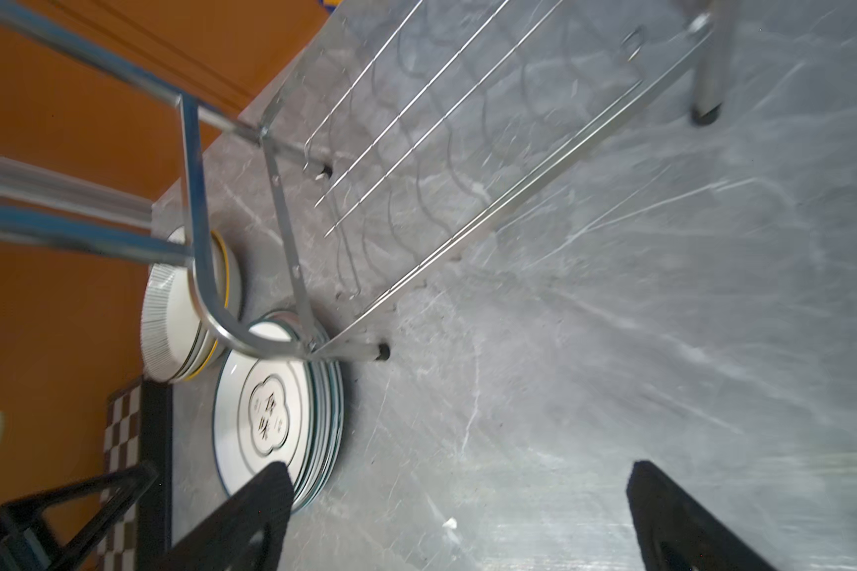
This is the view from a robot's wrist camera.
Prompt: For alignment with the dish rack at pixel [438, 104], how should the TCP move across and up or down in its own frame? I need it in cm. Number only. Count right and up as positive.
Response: -3.1, 9.5

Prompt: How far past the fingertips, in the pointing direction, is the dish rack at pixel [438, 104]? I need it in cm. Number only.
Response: 32.0

